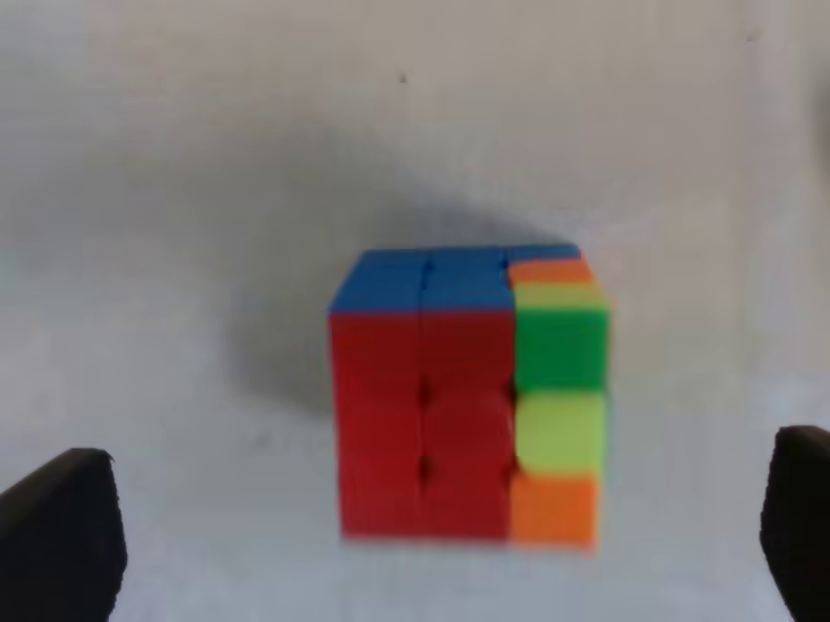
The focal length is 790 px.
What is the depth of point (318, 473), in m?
0.223
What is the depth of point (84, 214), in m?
0.200
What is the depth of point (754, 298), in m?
0.197
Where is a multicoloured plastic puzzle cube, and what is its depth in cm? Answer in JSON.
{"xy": [471, 350], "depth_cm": 14.7}
